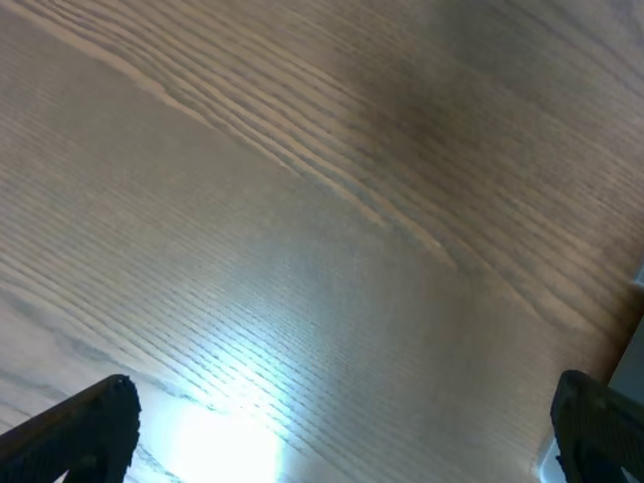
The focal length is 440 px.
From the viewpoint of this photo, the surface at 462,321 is 33.2 cm away.
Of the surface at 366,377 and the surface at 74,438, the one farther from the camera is the surface at 366,377.
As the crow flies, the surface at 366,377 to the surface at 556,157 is 22.6 cm.
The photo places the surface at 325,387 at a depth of 33.2 cm.
